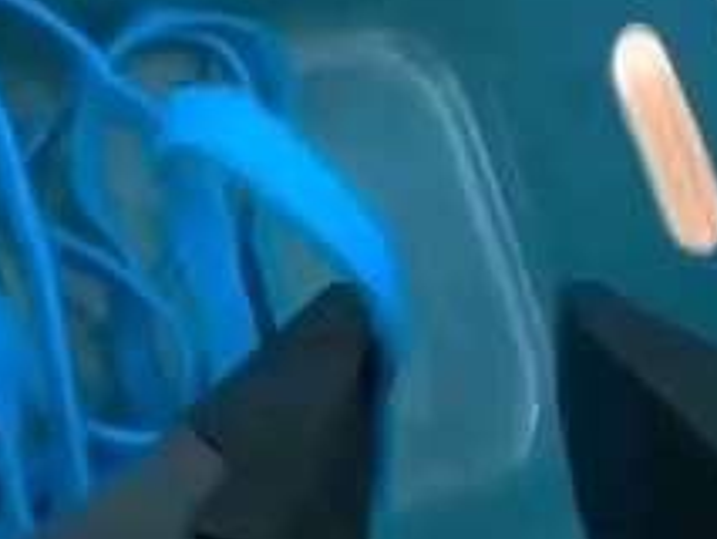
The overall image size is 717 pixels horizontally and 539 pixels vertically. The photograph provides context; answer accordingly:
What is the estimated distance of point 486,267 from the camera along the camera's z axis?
0.18m

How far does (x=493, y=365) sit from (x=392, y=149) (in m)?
0.04

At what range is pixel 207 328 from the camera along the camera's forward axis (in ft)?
0.51

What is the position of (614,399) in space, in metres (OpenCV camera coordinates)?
(0.021, 0.010, 0.090)

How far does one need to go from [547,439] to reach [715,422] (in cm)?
10.0

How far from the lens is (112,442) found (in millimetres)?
140

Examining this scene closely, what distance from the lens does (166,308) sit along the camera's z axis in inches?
6.01

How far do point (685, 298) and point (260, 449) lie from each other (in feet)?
0.34

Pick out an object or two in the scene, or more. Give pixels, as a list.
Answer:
- blue band (274, 200)

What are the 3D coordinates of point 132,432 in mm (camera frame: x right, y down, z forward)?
(-29, 20, 141)

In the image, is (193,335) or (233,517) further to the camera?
(193,335)

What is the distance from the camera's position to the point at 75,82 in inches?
6.25

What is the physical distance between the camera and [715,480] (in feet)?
0.24

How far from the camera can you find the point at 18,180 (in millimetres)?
138

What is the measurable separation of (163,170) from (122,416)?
3.7 cm

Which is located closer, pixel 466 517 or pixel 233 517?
pixel 233 517

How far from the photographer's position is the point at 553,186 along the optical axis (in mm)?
179
